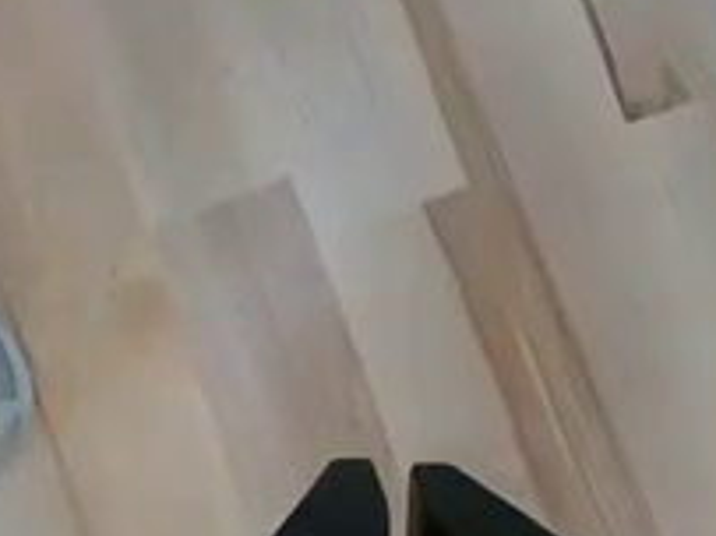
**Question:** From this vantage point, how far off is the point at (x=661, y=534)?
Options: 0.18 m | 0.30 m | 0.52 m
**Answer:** 0.30 m

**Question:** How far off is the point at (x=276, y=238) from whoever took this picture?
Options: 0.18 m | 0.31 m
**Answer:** 0.31 m

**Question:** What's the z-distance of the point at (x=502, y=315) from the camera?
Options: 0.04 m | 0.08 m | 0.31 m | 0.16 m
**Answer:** 0.31 m

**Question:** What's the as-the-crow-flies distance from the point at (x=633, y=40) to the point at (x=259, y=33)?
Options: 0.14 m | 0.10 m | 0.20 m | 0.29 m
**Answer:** 0.10 m

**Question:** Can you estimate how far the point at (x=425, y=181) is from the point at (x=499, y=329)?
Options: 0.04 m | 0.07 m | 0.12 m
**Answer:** 0.04 m

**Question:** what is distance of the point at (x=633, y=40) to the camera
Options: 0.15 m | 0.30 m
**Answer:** 0.30 m

